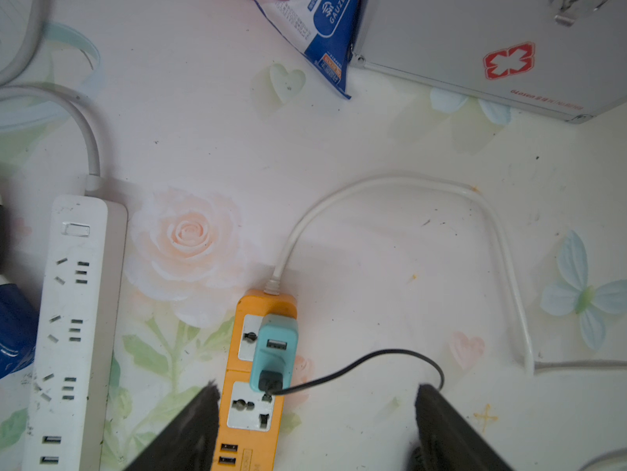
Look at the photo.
Question: Scanning the image from left to right, is the white power strip seen at x=87, y=226 passed before the teal charger plug?
Answer: yes

Question: If this image is rotated 90 degrees counterclockwise, would the white power strip seen at x=87, y=226 end up below or above the gripper?
Answer: below

Question: Taking leftward in the camera view as positive, is the sideways position of the orange power strip seen at x=250, y=411 minus that of the gripper negative or positive?
Answer: positive

